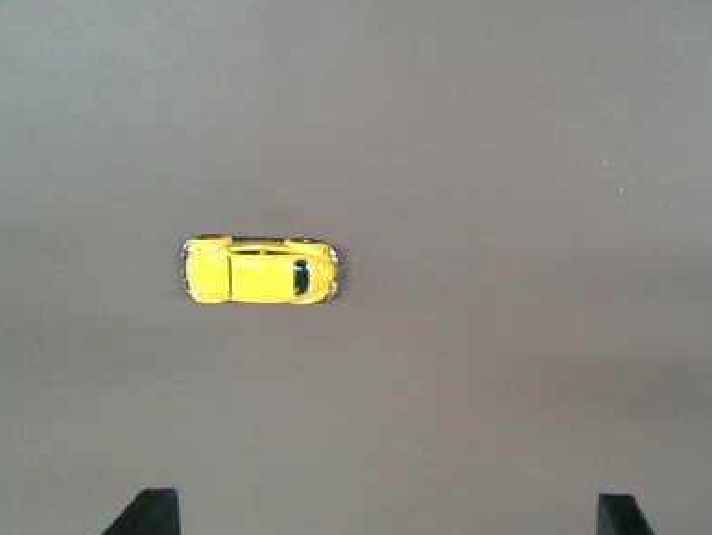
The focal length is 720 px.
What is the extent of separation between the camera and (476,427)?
21.38 inches

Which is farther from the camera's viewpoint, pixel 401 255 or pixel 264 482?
pixel 264 482

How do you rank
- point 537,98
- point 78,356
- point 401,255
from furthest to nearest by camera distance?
point 78,356 > point 401,255 > point 537,98

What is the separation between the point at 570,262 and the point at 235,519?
0.330 m

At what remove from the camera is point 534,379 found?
531 mm

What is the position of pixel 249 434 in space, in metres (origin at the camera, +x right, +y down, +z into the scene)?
(-0.080, 0.128, 0.566)

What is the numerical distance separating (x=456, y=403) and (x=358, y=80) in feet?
0.819

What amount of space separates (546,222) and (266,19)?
24.4 centimetres

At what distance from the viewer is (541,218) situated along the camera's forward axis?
1.661ft

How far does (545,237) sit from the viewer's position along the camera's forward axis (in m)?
0.508

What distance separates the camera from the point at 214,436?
0.569m

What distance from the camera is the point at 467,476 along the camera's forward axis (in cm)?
55.2

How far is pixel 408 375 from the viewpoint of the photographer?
542 mm

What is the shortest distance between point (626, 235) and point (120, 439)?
1.361 ft

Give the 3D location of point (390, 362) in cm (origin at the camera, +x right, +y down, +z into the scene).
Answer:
(2.7, 7.1, 54.1)

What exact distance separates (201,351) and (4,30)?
0.870 ft

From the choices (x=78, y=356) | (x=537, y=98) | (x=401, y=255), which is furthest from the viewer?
(x=78, y=356)

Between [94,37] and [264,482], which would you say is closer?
[94,37]

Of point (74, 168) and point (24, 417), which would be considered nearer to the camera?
point (74, 168)

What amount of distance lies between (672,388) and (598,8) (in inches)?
11.22

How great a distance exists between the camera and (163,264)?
0.547 metres

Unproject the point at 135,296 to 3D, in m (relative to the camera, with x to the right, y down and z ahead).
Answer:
(-0.162, 0.021, 0.554)

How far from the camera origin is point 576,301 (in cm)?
51.5
